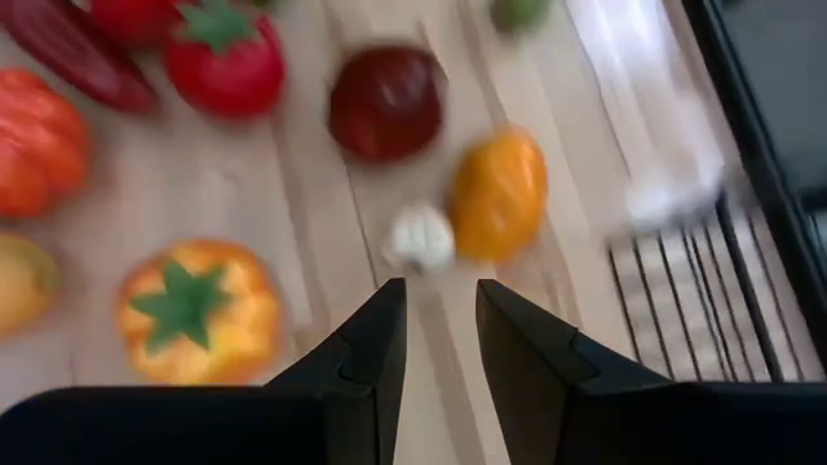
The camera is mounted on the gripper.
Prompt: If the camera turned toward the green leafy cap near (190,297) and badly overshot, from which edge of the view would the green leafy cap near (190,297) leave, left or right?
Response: right

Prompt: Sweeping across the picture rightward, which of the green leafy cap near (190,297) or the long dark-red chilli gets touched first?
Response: the long dark-red chilli

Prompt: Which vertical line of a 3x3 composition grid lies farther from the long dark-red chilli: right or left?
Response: right

